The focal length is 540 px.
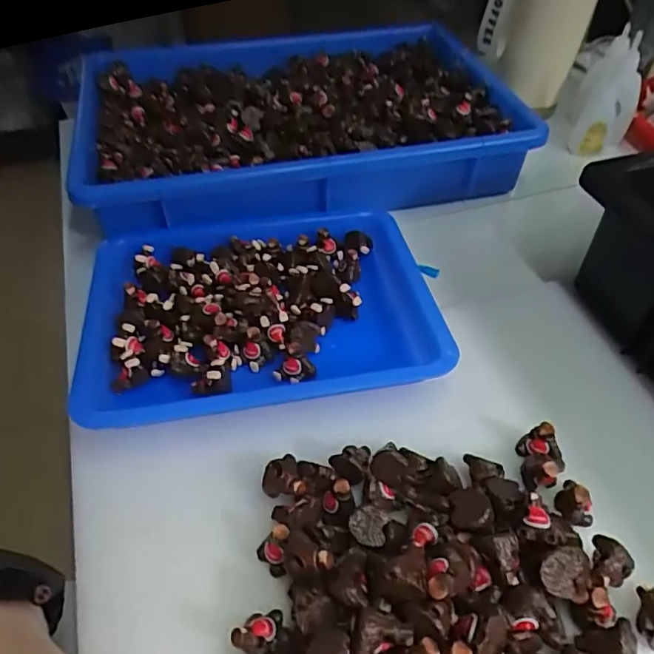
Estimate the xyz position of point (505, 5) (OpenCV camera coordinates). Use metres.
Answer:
(0.169, -0.304, 0.507)

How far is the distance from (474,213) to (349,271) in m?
0.16

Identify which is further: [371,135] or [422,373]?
[371,135]

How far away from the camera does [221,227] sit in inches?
15.57

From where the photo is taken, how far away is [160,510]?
27.6 centimetres

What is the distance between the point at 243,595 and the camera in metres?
0.25

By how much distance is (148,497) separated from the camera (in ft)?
0.92

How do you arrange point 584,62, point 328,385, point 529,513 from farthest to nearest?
point 584,62, point 328,385, point 529,513

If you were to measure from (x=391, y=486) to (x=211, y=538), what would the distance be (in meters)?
0.09

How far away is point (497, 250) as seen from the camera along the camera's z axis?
51.3cm

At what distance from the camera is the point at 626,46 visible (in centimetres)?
49.7

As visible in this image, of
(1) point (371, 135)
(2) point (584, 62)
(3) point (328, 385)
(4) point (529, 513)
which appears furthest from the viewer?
(2) point (584, 62)

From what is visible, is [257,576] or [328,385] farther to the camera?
[328,385]

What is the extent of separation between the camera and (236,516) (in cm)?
27.4

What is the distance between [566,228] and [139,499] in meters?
0.44

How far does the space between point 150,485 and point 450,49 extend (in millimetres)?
500

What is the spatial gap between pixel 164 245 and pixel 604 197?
0.984ft

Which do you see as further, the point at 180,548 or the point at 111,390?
the point at 111,390

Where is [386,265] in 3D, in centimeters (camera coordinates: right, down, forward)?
(4.5, -4.6, 40.2)

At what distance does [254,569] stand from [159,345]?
14.4cm

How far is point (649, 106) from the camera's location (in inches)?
21.54

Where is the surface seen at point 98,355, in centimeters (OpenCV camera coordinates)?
(-13.8, 1.7, 32.3)

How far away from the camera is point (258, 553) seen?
0.26m
